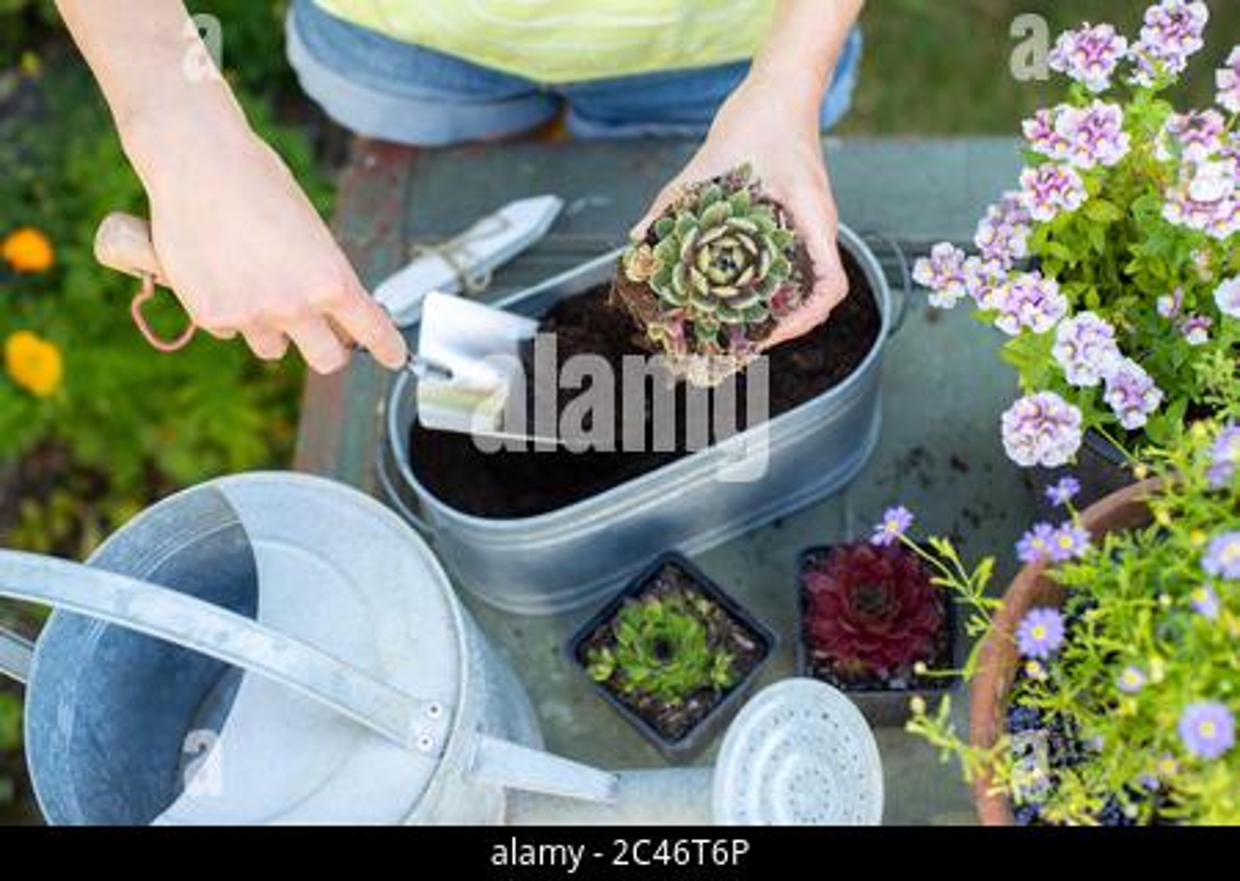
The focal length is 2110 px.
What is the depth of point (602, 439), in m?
1.134
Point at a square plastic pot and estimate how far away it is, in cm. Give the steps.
Pixel: (723, 703)
Endpoints: (654, 563), (701, 747)
Span in pixels = √((701 − 654)² + (747 − 563)²) = 190 px
True span ≈ 10.1 cm
Distance from the camera = focal length × true span ÷ span in pixels = 2110 × 10.1 ÷ 190 = 112.2 cm
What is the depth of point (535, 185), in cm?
134.6
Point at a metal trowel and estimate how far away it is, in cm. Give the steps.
Pixel: (442, 356)
Endpoints: (95, 251), (552, 439)
Span in pixels = √((552 − 95)² + (439 − 251)²) = 494 px
True span ≈ 26.2 cm
Distance from the camera = focal length × true span ÷ span in pixels = 2110 × 26.2 ÷ 494 = 111.9 cm
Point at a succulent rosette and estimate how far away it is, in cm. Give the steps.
Pixel: (715, 276)
Endpoints: (673, 373), (756, 183)
Span in pixels = √((756 − 673)² + (373 − 183)²) = 207 px
True span ≈ 9.9 cm
Distance from the camera = focal length × true span ÷ span in pixels = 2110 × 9.9 ÷ 207 = 100.9 cm
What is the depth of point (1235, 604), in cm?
86.4
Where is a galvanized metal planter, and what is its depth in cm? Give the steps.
Pixel: (648, 499)
Endpoints: (434, 543), (874, 411)
Span in pixels = √((874 − 434)² + (543 − 411)²) = 459 px
True span ≈ 24.9 cm
Distance from the camera = focal length × true span ÷ span in pixels = 2110 × 24.9 ÷ 459 = 114.5 cm
